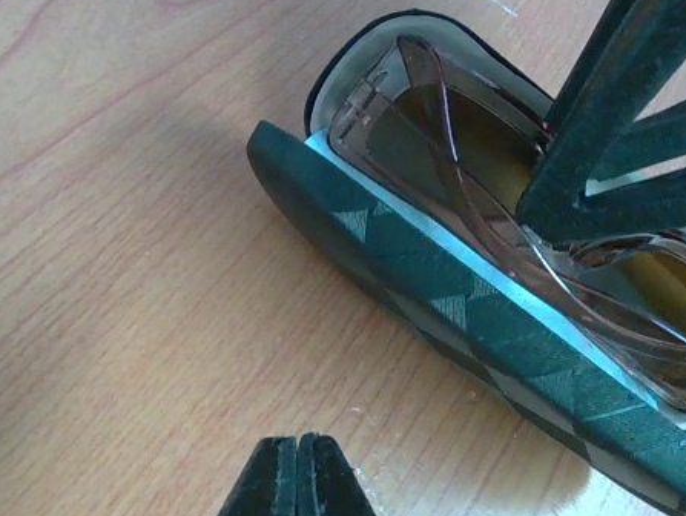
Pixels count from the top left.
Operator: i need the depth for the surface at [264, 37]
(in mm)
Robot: It's about 200 mm away.
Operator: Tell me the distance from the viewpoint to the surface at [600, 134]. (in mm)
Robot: The depth is 133 mm.
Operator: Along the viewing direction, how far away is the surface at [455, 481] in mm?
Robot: Its depth is about 177 mm.
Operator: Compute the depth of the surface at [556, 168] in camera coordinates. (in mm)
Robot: About 143 mm from the camera.
